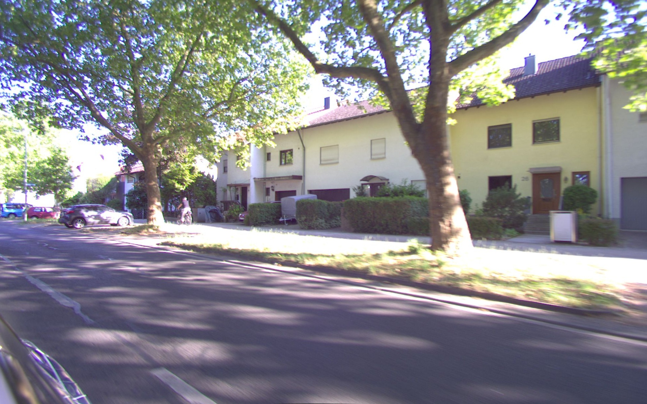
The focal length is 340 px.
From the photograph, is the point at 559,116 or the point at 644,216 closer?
the point at 644,216

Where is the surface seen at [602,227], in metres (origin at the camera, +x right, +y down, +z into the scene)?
(9.01, 0.81, 10.66)

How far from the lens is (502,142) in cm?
1823

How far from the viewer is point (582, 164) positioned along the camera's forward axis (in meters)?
16.0

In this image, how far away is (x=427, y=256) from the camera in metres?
7.06

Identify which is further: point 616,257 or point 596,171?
point 596,171

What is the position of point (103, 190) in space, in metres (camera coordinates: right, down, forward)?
(-27.91, -1.26, 43.61)

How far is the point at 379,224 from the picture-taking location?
621 inches

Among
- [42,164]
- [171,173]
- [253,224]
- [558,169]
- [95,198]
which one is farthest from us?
[95,198]

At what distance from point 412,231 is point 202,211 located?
721 inches

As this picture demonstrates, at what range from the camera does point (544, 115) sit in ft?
55.8

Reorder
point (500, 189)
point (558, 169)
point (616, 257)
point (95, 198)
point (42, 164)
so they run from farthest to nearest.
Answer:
point (95, 198)
point (42, 164)
point (558, 169)
point (500, 189)
point (616, 257)

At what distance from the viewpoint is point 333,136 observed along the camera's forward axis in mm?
24096

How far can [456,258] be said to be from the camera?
22.5 ft

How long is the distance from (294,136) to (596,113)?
18.4 m

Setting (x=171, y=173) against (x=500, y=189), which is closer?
(x=500, y=189)

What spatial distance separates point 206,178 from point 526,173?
74.2ft

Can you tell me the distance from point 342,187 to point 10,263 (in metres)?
17.8

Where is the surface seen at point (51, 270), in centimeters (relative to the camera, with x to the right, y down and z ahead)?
(-611, 156, 769)

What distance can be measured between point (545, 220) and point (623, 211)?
275 cm

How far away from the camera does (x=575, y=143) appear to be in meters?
16.1

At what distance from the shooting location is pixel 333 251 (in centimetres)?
924

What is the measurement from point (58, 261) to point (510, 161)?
64.7 ft
